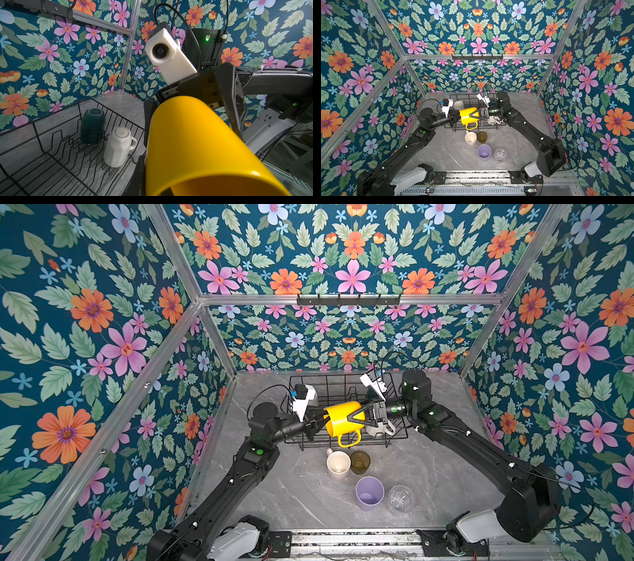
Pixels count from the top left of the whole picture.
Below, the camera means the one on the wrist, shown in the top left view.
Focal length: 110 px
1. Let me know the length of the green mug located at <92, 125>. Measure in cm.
About 13.1 cm.
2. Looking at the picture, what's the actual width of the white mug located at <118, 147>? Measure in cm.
About 8.5 cm.
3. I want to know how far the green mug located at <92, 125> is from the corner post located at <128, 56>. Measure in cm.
About 59.3 cm.
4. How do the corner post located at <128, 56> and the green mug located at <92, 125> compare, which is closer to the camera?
The green mug.
